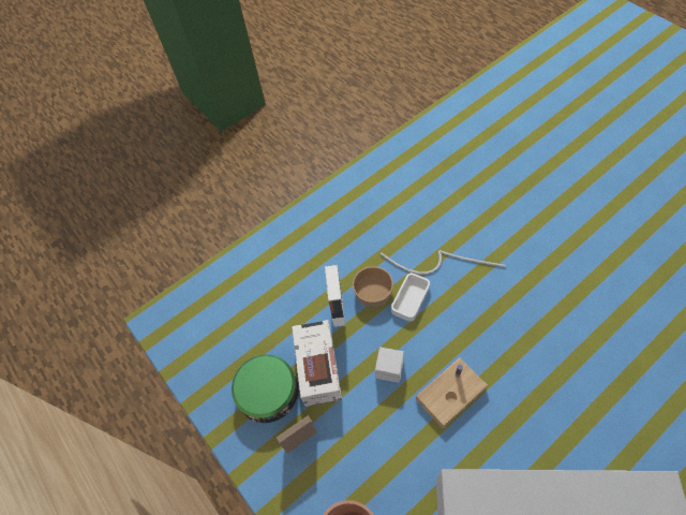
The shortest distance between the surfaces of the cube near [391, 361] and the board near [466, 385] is 3 cm.
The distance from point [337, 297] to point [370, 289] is 10 cm.
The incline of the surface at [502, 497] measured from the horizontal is 0°.
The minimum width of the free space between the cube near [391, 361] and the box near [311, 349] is 5 cm.
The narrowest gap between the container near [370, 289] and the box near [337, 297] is 2 cm.
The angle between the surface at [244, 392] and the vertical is 90°.
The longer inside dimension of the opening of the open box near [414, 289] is 6 cm.
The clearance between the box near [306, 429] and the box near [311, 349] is 3 cm.
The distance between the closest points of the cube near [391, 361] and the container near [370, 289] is 7 cm.
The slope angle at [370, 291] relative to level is 0°.
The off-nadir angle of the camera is 31°.
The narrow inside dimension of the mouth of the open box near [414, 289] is 3 cm.
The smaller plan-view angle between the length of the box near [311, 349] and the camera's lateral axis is 81°.
